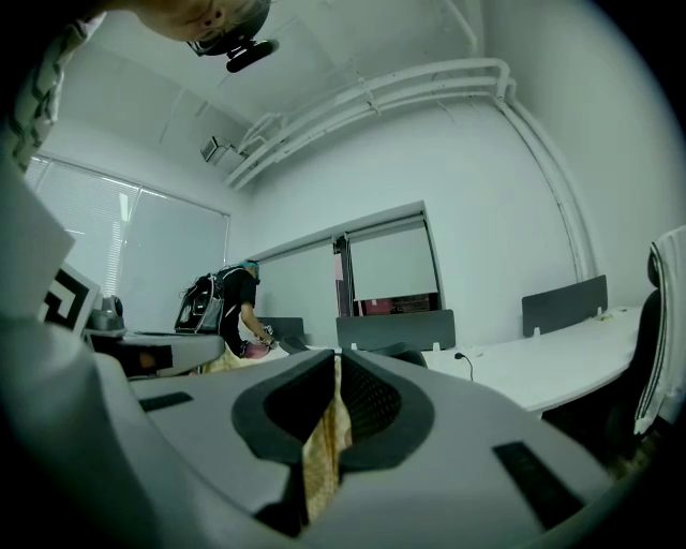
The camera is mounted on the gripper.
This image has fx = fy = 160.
How far away from the viewer does the spot at pixel (422,243) sit? Answer in a sentence. It's about 120 cm away.
What's the z-distance of the spot at pixel (278,235) from the camera? Tell me briefly. Somewhere near 171 cm.
Please report the distance between the lens and the spot at pixel (405,194). Tell me briefly. 111 cm.
